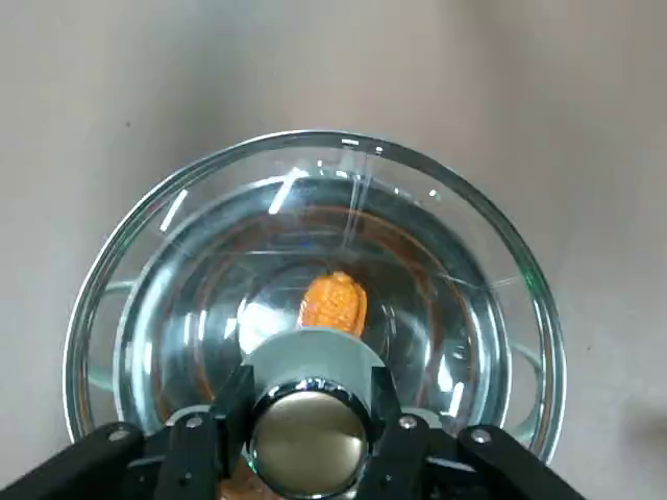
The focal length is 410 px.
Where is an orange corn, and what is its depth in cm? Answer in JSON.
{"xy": [335, 301], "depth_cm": 28.0}
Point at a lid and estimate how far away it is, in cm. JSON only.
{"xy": [348, 233], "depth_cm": 25.5}
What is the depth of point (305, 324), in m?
0.280
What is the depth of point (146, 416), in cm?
22.0
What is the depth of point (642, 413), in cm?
38.6
